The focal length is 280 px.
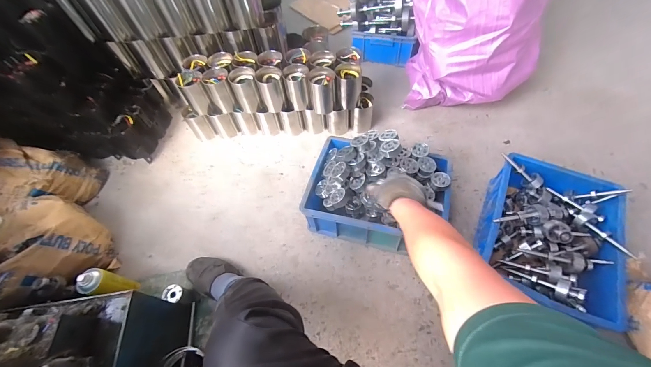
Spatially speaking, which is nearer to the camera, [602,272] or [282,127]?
[602,272]

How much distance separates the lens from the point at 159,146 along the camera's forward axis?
3.672 feet

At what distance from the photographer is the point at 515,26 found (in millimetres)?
857

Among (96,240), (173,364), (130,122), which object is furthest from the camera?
(130,122)

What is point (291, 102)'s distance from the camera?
3.312 ft

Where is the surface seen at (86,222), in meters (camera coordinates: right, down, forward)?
(-0.715, 0.116, 0.839)

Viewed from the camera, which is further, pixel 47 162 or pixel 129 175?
pixel 129 175

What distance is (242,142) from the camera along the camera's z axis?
44.49 inches

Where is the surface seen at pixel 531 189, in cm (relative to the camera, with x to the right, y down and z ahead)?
(59.6, 1.8, 81.3)

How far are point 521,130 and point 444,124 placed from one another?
0.940ft

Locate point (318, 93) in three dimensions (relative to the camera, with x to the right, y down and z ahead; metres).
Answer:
(-0.023, -0.306, 0.951)

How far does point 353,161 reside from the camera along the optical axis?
74.8 centimetres

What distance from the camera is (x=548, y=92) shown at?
47.90 inches

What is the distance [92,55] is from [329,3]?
126.5 cm

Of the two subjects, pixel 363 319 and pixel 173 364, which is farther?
pixel 363 319

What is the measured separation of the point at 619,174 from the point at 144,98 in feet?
5.653

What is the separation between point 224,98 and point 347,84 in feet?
1.442

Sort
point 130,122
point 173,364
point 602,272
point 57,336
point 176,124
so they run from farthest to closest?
point 176,124 > point 130,122 > point 602,272 > point 173,364 > point 57,336

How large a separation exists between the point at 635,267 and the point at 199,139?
1.394 metres

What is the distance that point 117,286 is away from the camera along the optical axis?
76.2cm

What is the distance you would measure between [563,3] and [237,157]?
5.807 ft

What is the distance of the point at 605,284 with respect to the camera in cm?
66.9

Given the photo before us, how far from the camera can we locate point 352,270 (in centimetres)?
84.3
